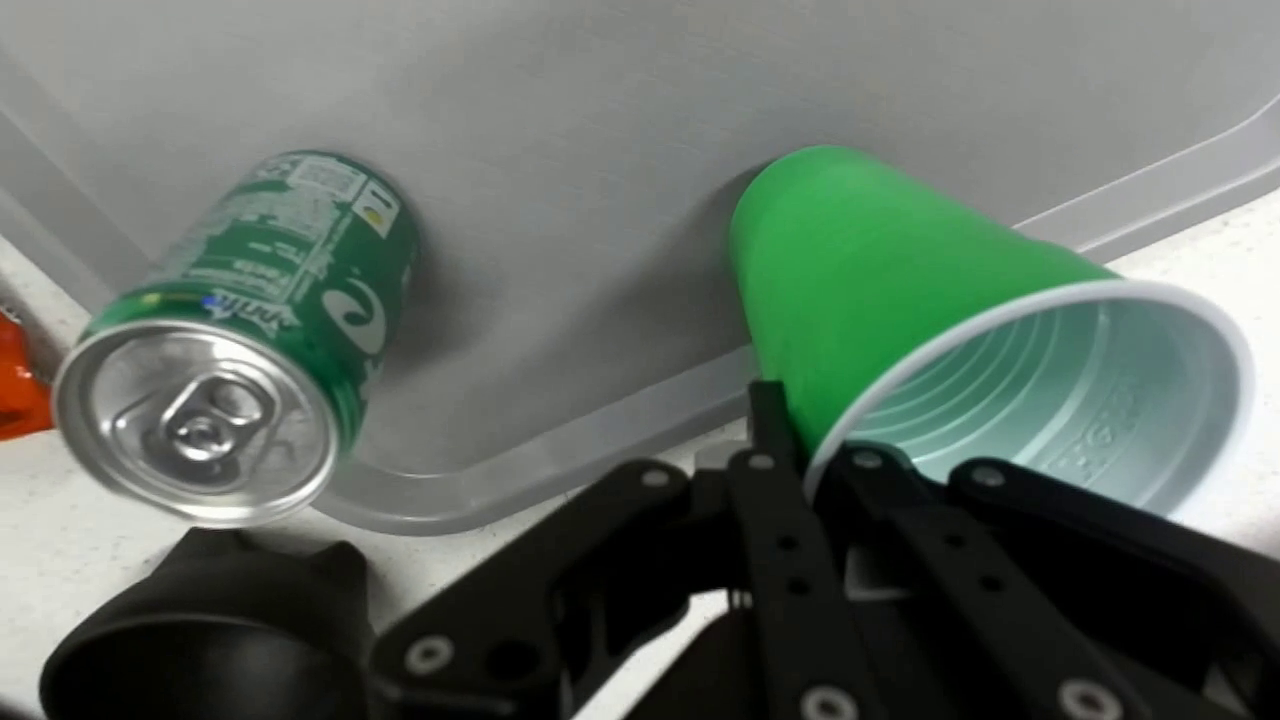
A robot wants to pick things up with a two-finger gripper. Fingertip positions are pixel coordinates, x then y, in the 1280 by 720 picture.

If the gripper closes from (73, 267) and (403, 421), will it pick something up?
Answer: Yes

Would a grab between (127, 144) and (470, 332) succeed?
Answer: No

